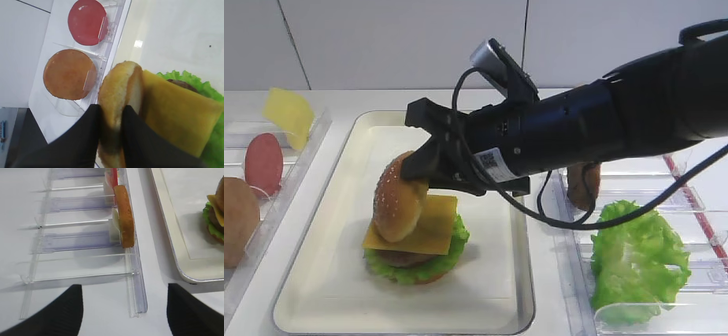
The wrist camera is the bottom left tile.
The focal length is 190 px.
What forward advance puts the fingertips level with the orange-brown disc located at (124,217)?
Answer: 17.5cm
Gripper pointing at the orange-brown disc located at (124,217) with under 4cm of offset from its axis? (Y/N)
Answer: Y
